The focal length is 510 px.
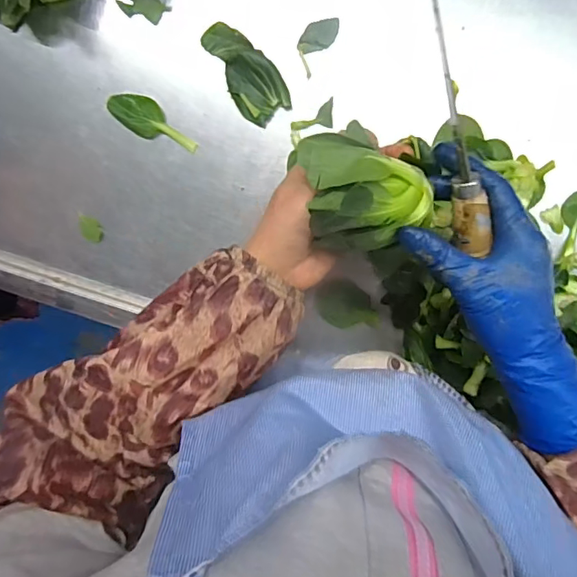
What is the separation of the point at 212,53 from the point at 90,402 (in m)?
0.307

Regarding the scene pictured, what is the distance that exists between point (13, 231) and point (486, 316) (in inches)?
17.14

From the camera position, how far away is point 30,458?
312mm

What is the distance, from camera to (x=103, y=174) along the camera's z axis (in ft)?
1.540

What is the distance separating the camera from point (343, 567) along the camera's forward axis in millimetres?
210

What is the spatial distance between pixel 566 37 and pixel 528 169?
116 millimetres

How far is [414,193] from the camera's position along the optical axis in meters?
0.295

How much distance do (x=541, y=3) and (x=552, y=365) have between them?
1.016ft

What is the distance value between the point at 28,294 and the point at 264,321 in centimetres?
27.6

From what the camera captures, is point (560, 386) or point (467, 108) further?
point (467, 108)

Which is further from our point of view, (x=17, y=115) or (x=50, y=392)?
(x=17, y=115)

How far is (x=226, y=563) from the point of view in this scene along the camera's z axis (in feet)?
0.710

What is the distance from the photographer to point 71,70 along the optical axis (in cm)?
46.7

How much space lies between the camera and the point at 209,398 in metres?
0.331

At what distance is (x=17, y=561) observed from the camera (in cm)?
27.3

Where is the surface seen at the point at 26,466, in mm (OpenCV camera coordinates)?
(-149, 99, 308)

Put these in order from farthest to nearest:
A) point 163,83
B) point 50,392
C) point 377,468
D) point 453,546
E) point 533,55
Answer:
point 163,83, point 533,55, point 50,392, point 377,468, point 453,546

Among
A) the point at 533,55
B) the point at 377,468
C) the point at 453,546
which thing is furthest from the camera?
the point at 533,55

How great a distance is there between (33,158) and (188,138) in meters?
0.152

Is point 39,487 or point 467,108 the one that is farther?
point 467,108

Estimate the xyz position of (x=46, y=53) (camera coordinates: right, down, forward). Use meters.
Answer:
(-0.224, -0.221, 0.465)

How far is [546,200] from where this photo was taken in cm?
42.8

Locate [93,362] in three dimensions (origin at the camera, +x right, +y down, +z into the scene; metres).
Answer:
(-0.117, 0.042, 0.318)
